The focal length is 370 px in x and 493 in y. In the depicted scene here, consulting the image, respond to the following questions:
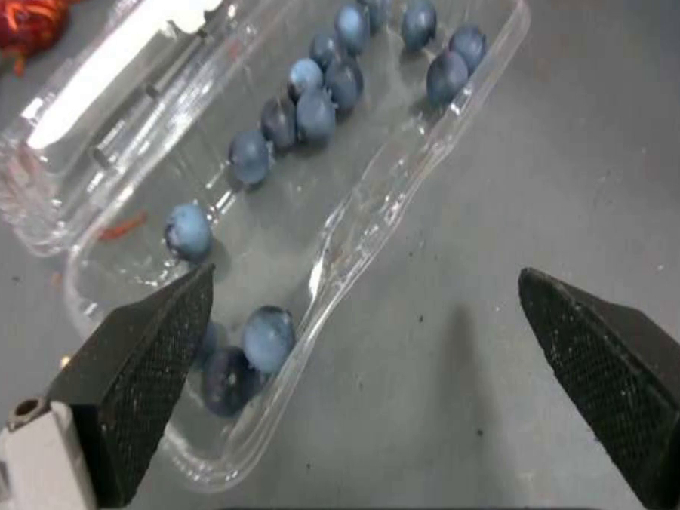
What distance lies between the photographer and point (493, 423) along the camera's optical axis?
0.431 feet

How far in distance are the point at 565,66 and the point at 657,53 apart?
46mm

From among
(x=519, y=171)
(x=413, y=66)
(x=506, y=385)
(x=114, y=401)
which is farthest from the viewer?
(x=413, y=66)

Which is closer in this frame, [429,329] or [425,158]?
[429,329]

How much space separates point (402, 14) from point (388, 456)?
18.7 cm

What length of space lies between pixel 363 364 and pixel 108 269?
0.125 metres

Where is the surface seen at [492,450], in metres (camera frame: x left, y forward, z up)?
(-0.054, 0.128, -0.052)

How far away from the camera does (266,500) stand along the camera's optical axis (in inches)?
5.05

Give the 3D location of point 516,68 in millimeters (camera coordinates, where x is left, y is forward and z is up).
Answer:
(-94, 195, 75)

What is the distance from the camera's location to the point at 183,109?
0.179m

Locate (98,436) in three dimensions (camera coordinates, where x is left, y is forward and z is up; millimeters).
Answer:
(45, 66, -25)

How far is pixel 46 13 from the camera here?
219 millimetres

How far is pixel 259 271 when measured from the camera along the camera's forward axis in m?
0.162

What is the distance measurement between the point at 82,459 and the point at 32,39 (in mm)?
243

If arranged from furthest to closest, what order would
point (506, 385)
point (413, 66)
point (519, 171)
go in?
point (413, 66), point (519, 171), point (506, 385)

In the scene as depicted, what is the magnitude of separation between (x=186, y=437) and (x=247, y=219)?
76 millimetres

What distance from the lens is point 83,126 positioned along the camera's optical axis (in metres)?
0.177

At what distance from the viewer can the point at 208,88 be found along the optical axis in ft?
0.623

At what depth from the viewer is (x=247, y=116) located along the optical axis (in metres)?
0.199

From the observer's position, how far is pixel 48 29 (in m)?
0.222

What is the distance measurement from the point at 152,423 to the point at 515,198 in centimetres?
15.6

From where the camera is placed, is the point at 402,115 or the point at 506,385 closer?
the point at 506,385

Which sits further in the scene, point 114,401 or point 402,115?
point 402,115
